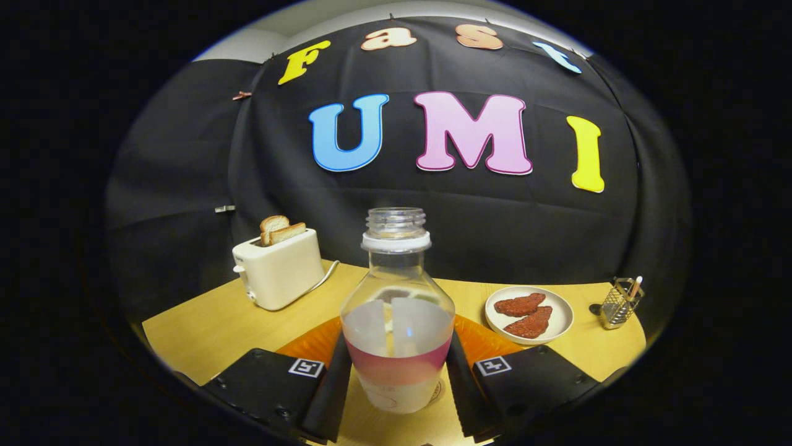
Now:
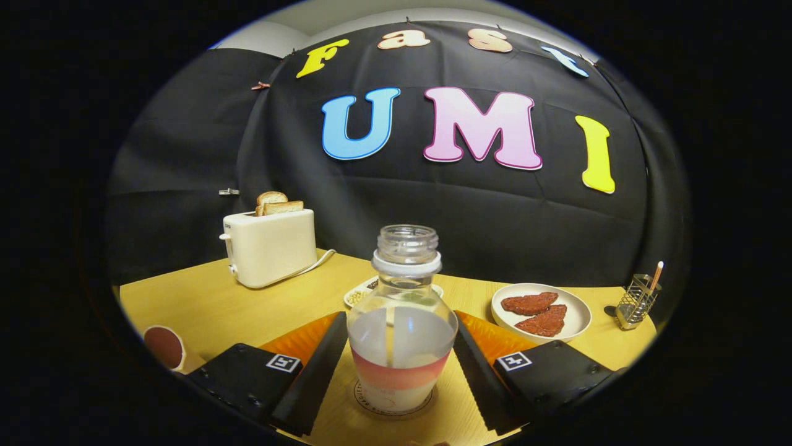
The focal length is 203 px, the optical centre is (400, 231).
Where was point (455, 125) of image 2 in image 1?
[446, 132]
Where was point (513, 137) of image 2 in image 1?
[504, 143]
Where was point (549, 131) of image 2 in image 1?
[540, 134]
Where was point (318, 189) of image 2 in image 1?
[315, 202]
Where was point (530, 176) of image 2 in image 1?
[521, 180]
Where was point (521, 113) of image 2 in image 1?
[513, 117]
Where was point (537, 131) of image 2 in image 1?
[528, 135]
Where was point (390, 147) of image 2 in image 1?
[383, 157]
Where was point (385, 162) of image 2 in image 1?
[378, 173]
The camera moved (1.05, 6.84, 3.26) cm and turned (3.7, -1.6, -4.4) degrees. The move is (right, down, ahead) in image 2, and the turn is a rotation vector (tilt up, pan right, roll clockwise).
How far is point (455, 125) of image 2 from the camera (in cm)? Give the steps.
Match in image 1: (446, 132)
Lens distortion: too large to triangulate
Depth ≈ 48.6 cm
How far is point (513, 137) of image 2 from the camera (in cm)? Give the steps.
Match in image 1: (504, 143)
Lens distortion: too large to triangulate
Depth ≈ 44.2 cm
